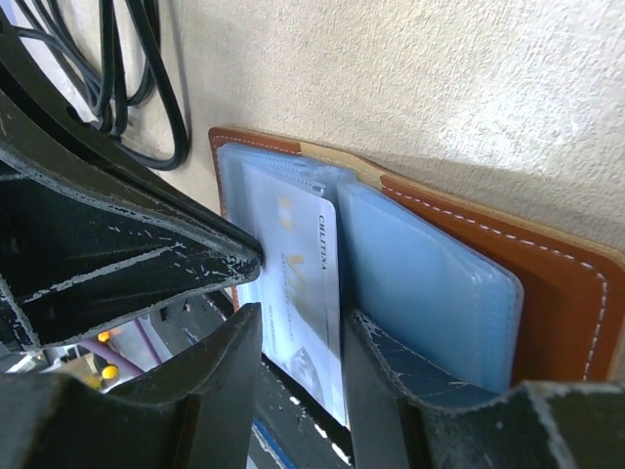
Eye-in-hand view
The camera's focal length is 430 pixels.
Tell me how far into the scene the spot at pixel column 233, row 228 sits, measured from the camera. In cm, please.
Answer: About 16.0cm.
please estimate depth for the spot at pixel column 304, row 131
In cm, please.
Answer: Its depth is about 13.9cm.
How far off is the spot at pixel column 600, row 212 from the spot at pixel column 117, row 59? In cm, please.
Answer: Approximately 22.4cm.
